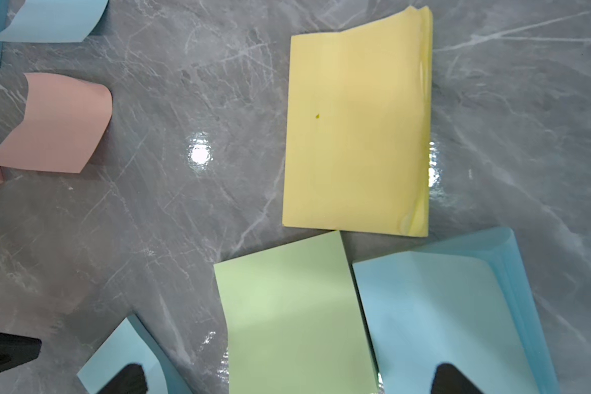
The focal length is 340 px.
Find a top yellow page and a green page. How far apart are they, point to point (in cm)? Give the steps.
Top yellow page: pixel (358, 121), depth: about 17.8 cm
Green page: pixel (301, 360), depth: about 17.6 cm
Gap in the image plane: about 11.9 cm
Depth gap = 17.8 - 17.6 = 0.2 cm
Total distance = sqrt(gap in the image plane^2 + depth gap^2) = sqrt(11.9^2 + 0.2^2) = 11.9 cm
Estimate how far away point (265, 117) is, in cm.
20.8
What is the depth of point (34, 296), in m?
0.24
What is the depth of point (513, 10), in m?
0.18
